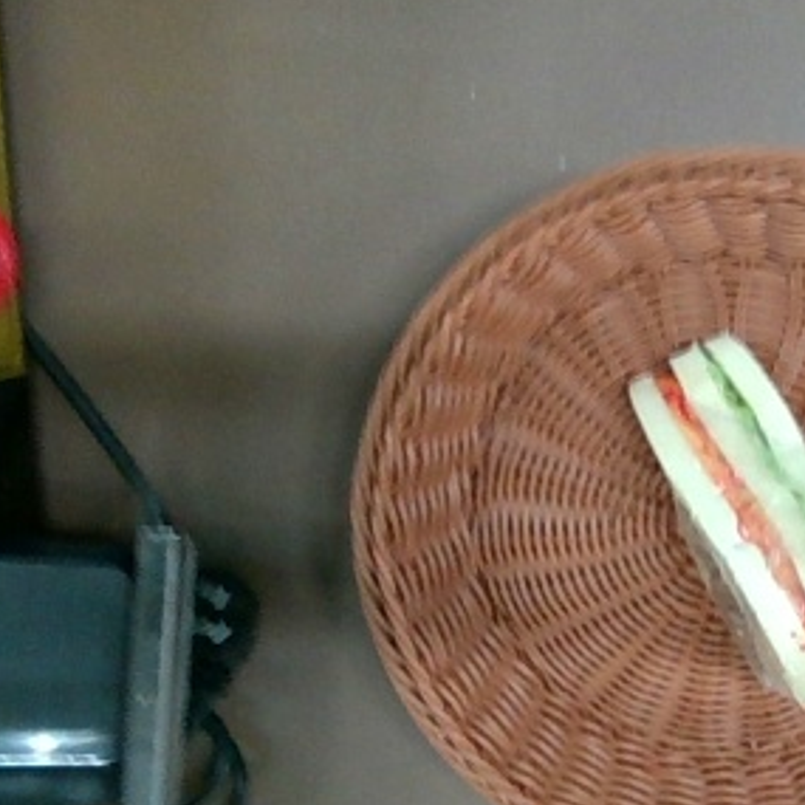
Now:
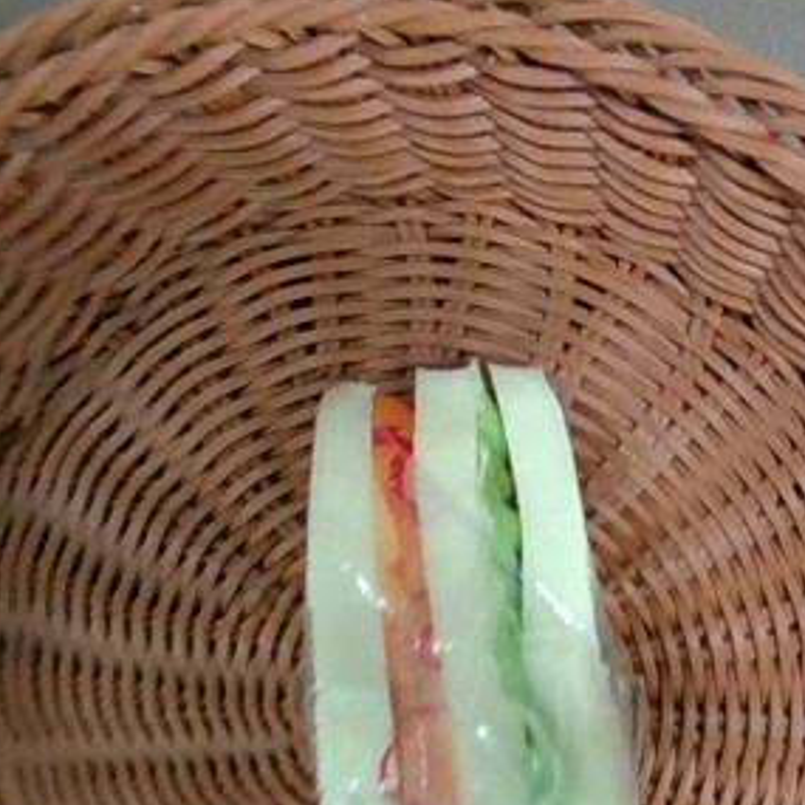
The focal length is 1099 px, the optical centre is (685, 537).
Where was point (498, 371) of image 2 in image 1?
[709, 344]
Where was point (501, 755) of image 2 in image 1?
[788, 507]
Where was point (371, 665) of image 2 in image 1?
[713, 493]
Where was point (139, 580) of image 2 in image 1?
[565, 523]
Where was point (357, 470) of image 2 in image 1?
[663, 416]
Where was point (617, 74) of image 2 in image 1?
[714, 186]
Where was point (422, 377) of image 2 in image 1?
[673, 360]
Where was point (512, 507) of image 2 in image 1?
[743, 402]
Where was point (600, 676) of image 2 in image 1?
out of view
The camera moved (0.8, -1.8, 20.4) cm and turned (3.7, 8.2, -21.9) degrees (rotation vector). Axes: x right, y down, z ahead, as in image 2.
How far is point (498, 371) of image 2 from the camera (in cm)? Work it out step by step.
Same point in image 1: (709, 344)
Lens distortion: small
With the camera's turn undone = (709, 344) rotated by (-3.7, -8.2, 21.9) degrees = (612, 407)
Parallax in x = 612 - 498 = 114 px
Pixels from centre = 612 - 685 = -73 px
Depth = (focal length * move right - pixels from centre * move ahead) / parallax = (1099 * 0.8 - (-73) * 20.4) / 114 = (879.2 - (-1489.2)) / 114 = 2368.4 / 114 = 20.8 cm
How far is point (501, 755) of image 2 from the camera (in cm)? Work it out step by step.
Same point in image 1: (788, 507)
Lens distortion: small
With the camera's turn undone = (788, 507) rotated by (-3.7, -8.2, 21.9) degrees = (624, 587)
Parallax in y = 587 - 755 = -168 px
Pixels from centre = 587 - 537 = 50 px
Depth = (focal length * move down - pixels from centre * move ahead) / parallax = (1099 * (-1.8) - 50 * 20.4) / (-168) = (-1978.2 - 1020) / (-168) = -2998.2 / (-168) = 17.8 cm
